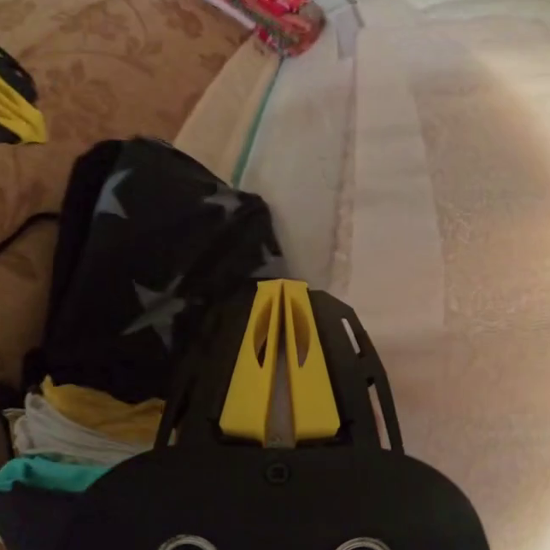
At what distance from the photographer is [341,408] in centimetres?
6.2

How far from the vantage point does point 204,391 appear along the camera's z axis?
0.066 metres

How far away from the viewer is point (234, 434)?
2.22 inches

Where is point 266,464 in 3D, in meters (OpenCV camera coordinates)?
(-0.002, 0.042, 0.043)

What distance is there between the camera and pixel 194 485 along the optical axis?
0.125 feet

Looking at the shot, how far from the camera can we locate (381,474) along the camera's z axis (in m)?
0.040

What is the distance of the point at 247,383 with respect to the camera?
69 millimetres

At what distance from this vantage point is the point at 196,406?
0.061 meters

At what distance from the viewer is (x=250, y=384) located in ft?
0.225

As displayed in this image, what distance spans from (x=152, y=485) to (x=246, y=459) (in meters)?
0.023

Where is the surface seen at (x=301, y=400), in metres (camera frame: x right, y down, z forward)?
(0.008, 0.037, 0.064)

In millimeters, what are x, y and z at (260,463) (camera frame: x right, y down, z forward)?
(-3, 42, 44)

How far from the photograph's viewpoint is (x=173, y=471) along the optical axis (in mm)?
40
